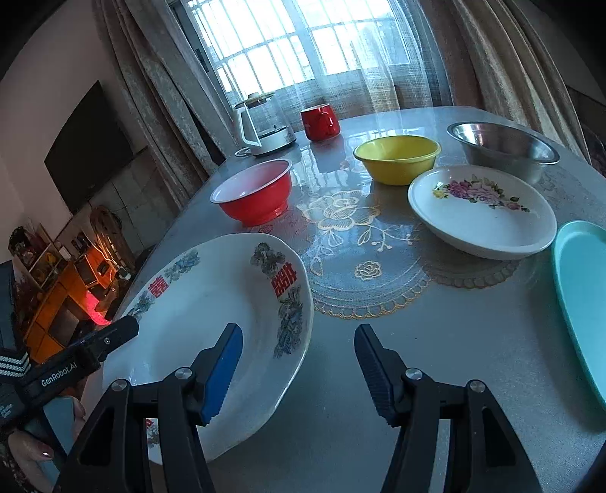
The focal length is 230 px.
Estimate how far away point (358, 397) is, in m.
0.111
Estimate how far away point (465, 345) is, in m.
0.106
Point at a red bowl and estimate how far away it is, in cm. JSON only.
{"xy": [254, 193], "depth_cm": 24.2}
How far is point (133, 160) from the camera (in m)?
1.053
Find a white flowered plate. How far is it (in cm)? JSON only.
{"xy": [481, 212], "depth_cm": 17.1}
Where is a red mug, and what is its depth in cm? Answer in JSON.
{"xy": [320, 118], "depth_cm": 47.2}
